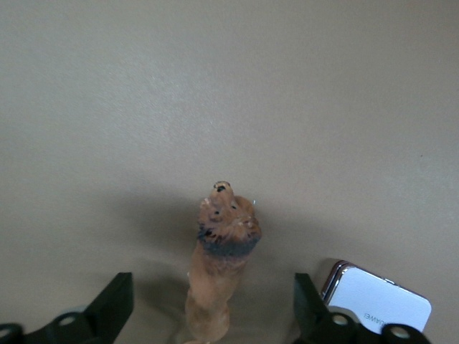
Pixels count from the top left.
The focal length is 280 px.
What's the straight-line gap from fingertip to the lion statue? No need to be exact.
21 millimeters
